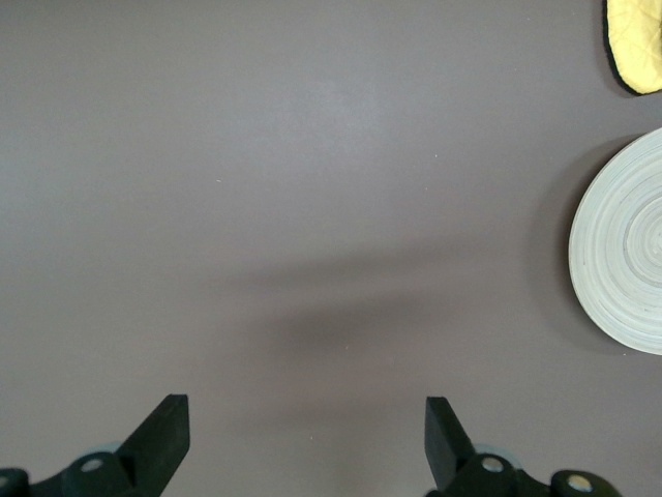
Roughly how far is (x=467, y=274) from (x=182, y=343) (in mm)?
403

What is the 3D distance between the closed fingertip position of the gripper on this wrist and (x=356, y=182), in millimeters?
385

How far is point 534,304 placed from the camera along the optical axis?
54.1 centimetres

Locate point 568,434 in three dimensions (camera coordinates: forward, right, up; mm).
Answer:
(575, 339, -262)

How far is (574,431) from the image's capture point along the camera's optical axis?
22.60 inches

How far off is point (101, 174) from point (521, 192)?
21.53 inches

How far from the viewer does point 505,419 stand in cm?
57.2

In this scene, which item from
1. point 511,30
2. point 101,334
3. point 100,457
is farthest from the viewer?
point 101,334

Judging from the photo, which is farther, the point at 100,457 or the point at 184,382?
the point at 184,382

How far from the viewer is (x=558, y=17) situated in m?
0.477

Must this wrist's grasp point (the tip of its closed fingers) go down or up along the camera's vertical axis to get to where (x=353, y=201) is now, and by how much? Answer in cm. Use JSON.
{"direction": "up", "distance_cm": 12.9}

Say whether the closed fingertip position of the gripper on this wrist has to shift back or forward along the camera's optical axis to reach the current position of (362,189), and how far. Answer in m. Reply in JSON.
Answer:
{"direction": "forward", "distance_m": 0.352}

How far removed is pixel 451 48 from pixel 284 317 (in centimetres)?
40.3

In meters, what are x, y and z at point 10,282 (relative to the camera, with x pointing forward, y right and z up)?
(0.550, -0.448, -0.040)

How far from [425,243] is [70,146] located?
0.479m

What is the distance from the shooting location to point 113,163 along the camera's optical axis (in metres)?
0.518

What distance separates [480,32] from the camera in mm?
482

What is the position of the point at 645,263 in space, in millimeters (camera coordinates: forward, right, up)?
(507, 398, -13)

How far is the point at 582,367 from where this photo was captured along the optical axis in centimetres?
55.6

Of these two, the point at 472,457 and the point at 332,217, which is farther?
the point at 332,217

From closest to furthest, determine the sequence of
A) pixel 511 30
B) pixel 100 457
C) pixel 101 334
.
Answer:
pixel 100 457, pixel 511 30, pixel 101 334

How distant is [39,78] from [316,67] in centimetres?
34.9

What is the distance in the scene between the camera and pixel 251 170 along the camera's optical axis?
51.6 cm

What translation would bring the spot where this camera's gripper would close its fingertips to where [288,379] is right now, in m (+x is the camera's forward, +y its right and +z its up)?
(0.402, -0.055, -0.117)

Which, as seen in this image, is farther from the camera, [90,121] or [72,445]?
[72,445]

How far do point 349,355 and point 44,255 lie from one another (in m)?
0.438

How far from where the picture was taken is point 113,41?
19.35 inches
